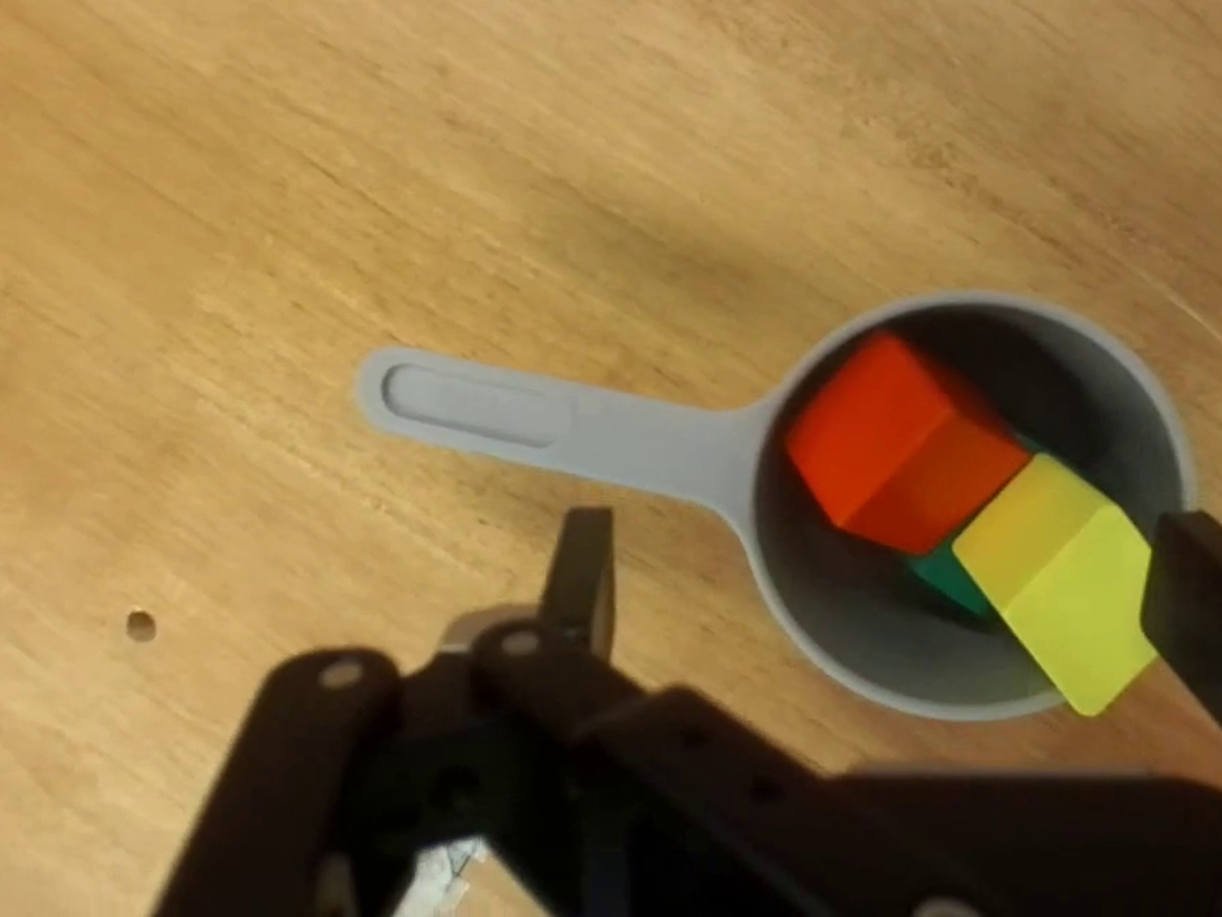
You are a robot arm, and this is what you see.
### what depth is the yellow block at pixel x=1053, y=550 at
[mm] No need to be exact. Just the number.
188

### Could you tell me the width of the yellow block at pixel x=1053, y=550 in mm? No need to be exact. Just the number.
29

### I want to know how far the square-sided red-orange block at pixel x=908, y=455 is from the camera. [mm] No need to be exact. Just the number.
187

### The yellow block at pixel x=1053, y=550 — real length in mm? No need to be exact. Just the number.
41

